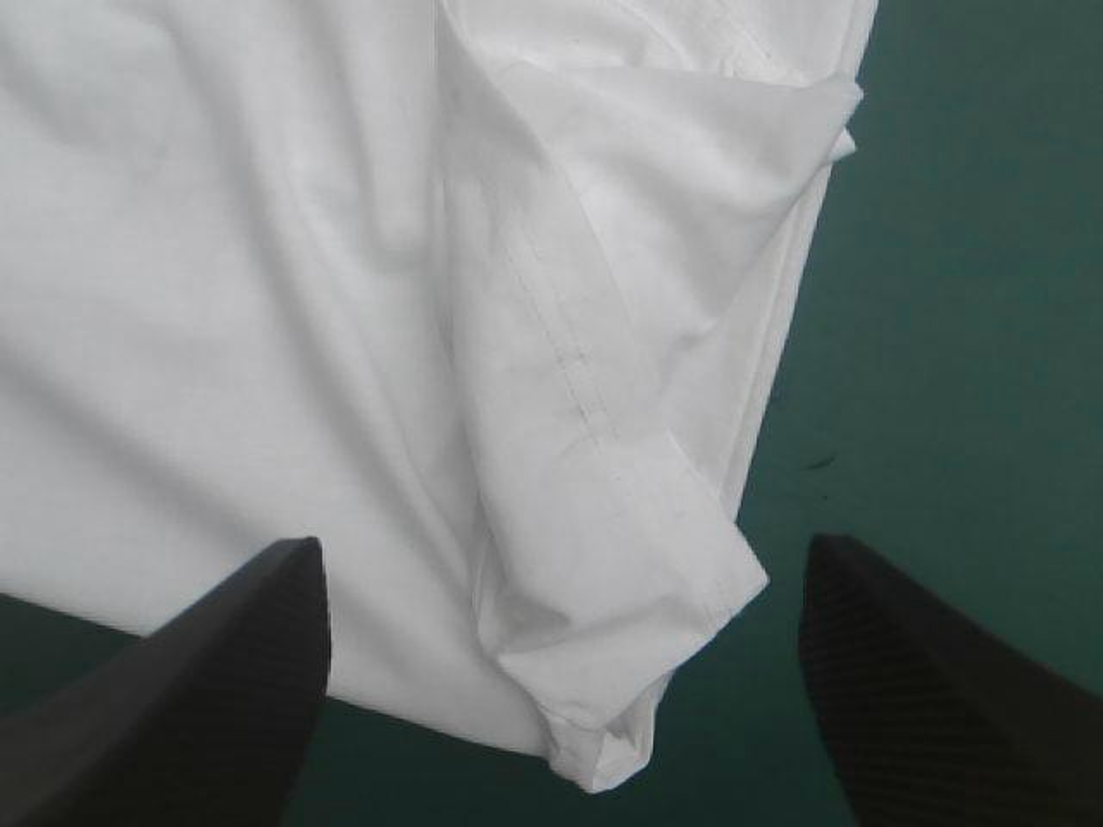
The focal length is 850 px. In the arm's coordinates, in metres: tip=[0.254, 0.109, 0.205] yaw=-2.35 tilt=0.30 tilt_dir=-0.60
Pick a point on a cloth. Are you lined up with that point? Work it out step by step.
Cloth: at (416, 283)
Where the gripper would land: (574, 477)
Offset right in the picture ~ -0.046 m
Offset up in the picture ~ 0.049 m
Picture right, in the arm's axes = (cos(yaw), sin(yaw)) = (cos(-2.35), sin(-2.35)) = (-0.703, -0.711)
Picture up, in the arm's axes = (-sin(yaw), cos(yaw)) = (0.711, -0.703)
Move = offset right * picture right + offset up * picture up = -0.046 * (-0.703, -0.711) + 0.049 * (0.711, -0.703) = (0.067, -0.002) m
Goal = tip + move = (0.254, 0.109) + (0.067, -0.002) = (0.321, 0.107) m
Distance to move = sqrt(0.067**2 + (-0.002)**2) = 0.067 m
Lined up (within 0.02 m)? 0.067 >= 0.02, so no
